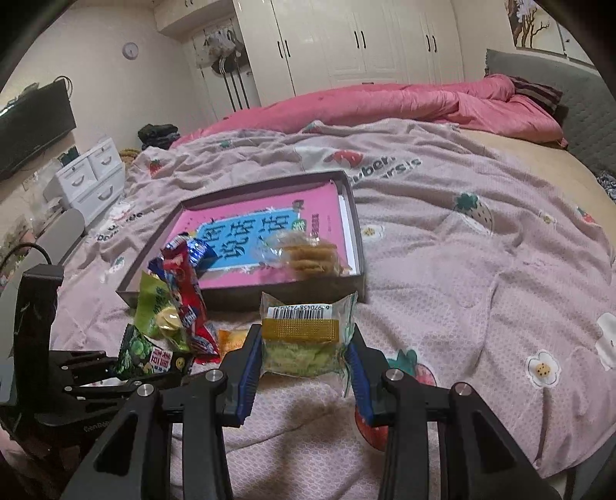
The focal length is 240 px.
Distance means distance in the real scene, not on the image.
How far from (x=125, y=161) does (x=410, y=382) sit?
197.5cm

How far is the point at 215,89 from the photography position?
242.9 cm

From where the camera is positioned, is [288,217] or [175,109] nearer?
[288,217]

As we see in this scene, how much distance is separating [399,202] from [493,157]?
0.289 metres

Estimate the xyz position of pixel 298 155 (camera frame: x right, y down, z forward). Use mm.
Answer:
(-14, -231, 442)

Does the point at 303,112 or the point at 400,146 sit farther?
the point at 303,112

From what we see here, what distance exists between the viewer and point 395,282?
0.667ft

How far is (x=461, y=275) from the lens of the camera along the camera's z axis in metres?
0.187

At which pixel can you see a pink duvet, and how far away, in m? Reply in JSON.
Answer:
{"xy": [385, 104], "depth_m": 0.621}

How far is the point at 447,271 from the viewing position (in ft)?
0.639

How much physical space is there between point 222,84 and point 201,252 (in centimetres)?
346.5

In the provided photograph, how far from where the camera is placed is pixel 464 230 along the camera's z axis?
0.781ft

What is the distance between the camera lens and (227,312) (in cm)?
23.0

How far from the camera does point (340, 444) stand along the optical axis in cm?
12.0

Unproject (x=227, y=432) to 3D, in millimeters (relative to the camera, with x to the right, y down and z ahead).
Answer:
(-58, 122, 140)

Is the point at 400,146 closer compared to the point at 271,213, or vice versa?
the point at 271,213

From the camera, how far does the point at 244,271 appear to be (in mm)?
263

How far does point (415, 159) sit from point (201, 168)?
19.21 inches
